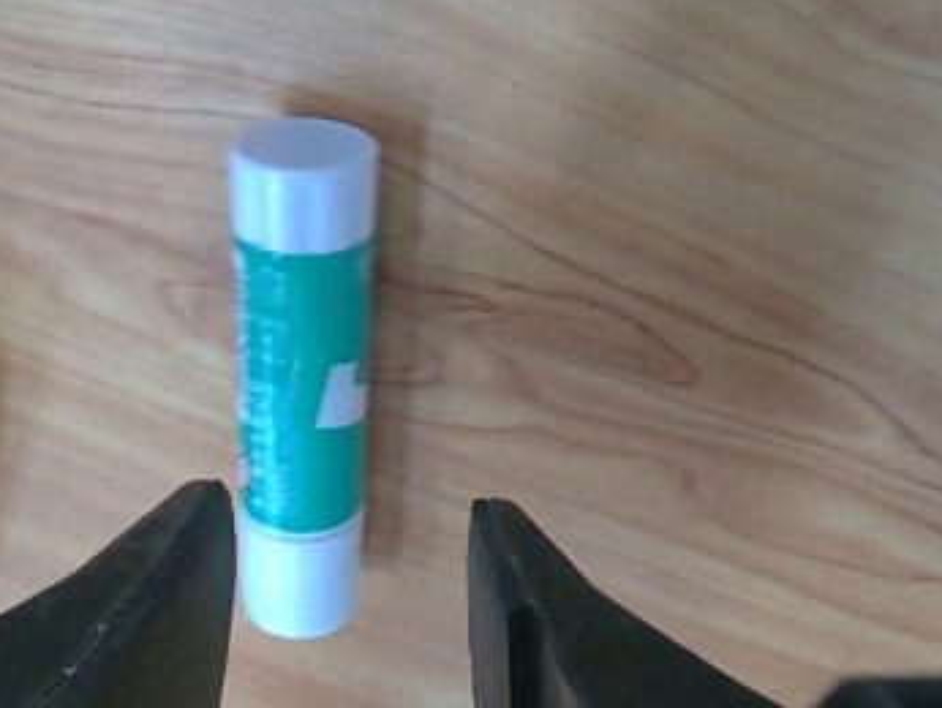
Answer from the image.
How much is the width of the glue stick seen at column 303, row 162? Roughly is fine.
18 mm
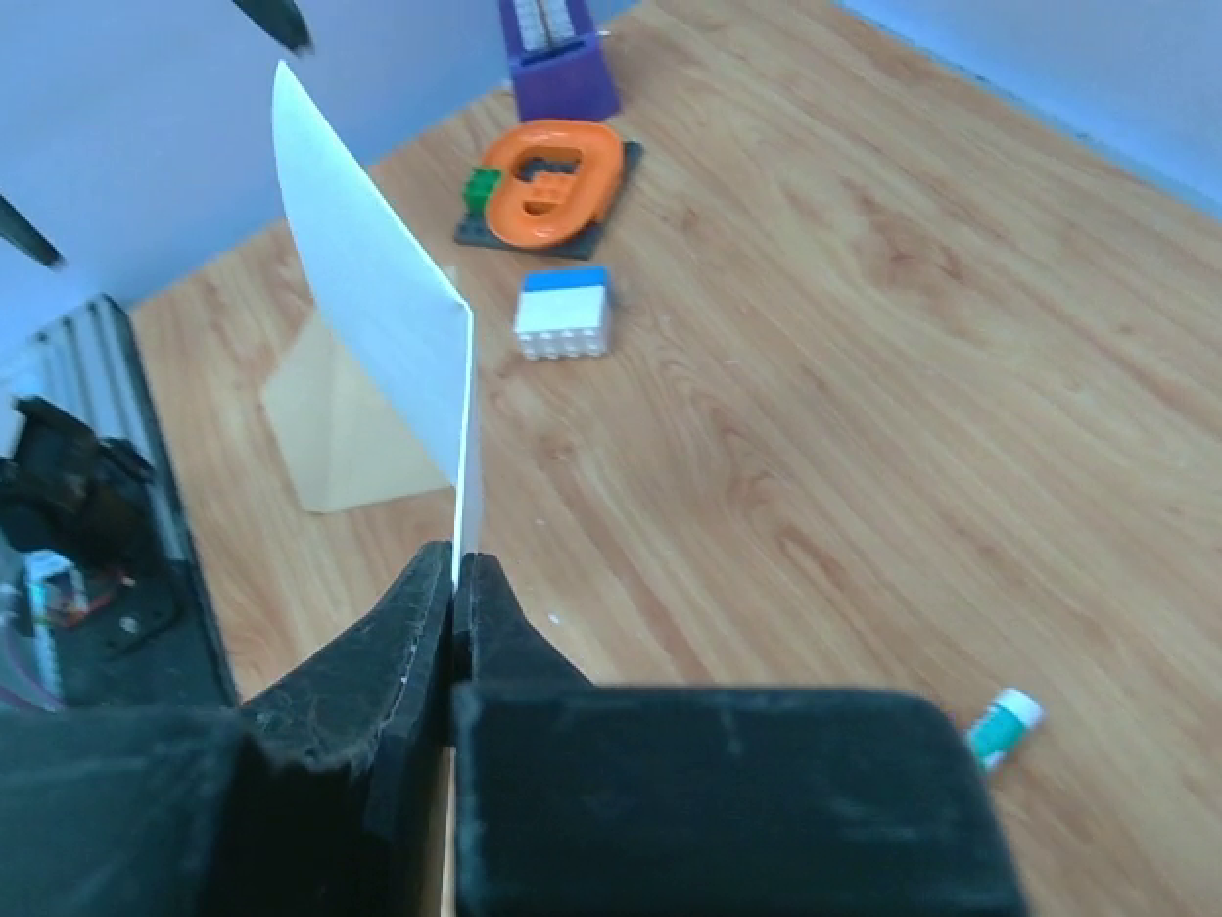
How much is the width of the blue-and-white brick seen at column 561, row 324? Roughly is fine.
67 mm
